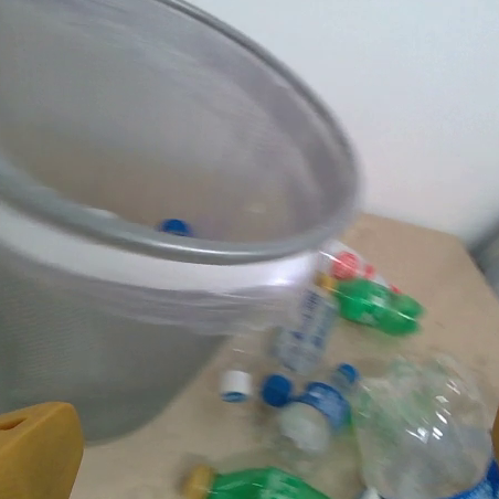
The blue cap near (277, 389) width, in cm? 3.0 cm
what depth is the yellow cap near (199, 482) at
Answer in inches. 14.0 in
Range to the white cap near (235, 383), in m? 0.414 m
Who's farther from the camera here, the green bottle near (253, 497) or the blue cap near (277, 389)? The blue cap
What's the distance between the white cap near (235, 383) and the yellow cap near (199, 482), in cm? 9.2 cm
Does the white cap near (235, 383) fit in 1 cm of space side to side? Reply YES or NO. NO
